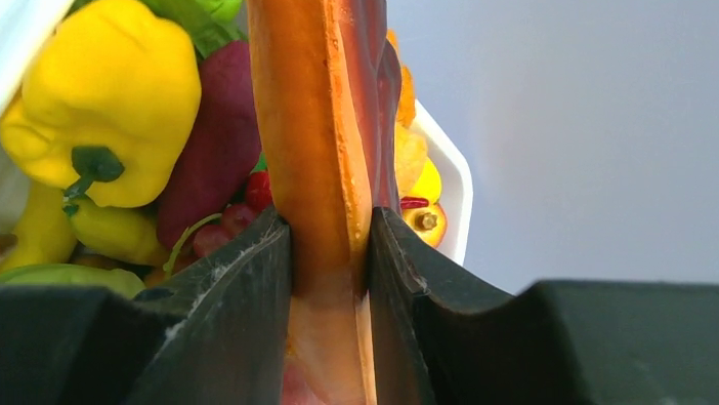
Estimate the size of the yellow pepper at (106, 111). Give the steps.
Actual span ≈ 8.6 cm
Edges: (58, 187), (165, 21)
Span in the image = √((165 − 58)² + (187 − 21)²) = 197 px
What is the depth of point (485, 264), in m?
0.53
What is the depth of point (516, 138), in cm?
45.7
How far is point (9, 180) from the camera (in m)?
0.27
